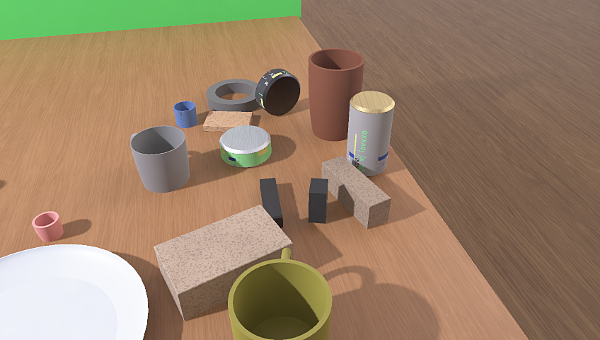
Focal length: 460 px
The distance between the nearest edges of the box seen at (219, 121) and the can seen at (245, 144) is 0.028 metres.
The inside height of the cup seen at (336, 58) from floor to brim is 0.135 metres.
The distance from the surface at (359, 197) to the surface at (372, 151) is 0.101 metres.
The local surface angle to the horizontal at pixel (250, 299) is 87 deg.
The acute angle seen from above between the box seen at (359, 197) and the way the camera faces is 30 deg.
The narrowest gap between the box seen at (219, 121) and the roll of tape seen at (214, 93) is 0.006 metres.
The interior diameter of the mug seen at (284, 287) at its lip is 0.090 metres.
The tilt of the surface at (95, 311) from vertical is 90 deg.
